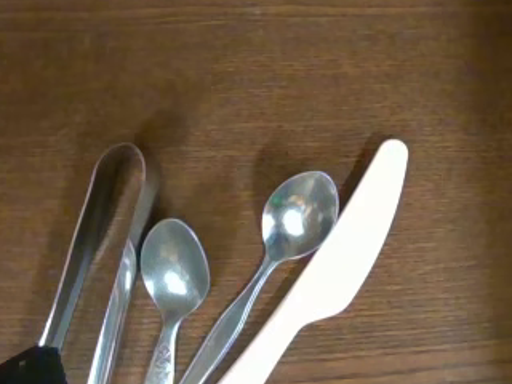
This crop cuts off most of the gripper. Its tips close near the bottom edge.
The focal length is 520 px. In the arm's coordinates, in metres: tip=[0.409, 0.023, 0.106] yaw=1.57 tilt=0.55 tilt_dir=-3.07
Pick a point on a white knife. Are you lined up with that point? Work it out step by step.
White knife: at (325, 288)
Spot straight below the gripper: (325, 300)
Error right in the image ≈ 0.000 m
Error up in the image ≈ 0.004 m
Image right, in the arm's axes = (cos(yaw), sin(yaw)) = (cos(1.57), sin(1.57)) = (0.001, 1.000)
Image up, in the arm's axes = (-sin(yaw), cos(yaw)) = (-1.000, 0.001)
Move = error right × image right + error up × image up = 0.000 × (0.001, 1.000) + 0.004 × (-1.000, 0.001) = (-0.004, 0.000) m
New position = tip + move = (0.409, 0.023) + (-0.004, 0.000) = (0.405, 0.023) m
Distance to move = √((-0.004)² + 0.000²) = 0.004 m
Lined up (within 0.02 m)? 0.004 < 0.02, so yes
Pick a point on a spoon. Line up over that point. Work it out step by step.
Spoon: at (301, 208)
Spot straight below the gripper: (325, 300)
Error right in the image ≈ -0.009 m
Error up in the image ≈ 0.036 m
Image right, in the arm's axes = (cos(yaw), sin(yaw)) = (cos(1.57), sin(1.57)) = (0.001, 1.000)
Image up, in the arm's axes = (-sin(yaw), cos(yaw)) = (-1.000, 0.001)
Move = error right × image right + error up × image up = -0.009 × (0.001, 1.000) + 0.036 × (-1.000, 0.001) = (-0.036, -0.009) m
New position = tip + move = (0.409, 0.023) + (-0.036, -0.009) = (0.373, 0.014) m
Distance to move = √((-0.036)² + (-0.009)²) = 0.037 m
Lined up before moving (within 0.02 m)? 0.037 ≥ 0.02, so no
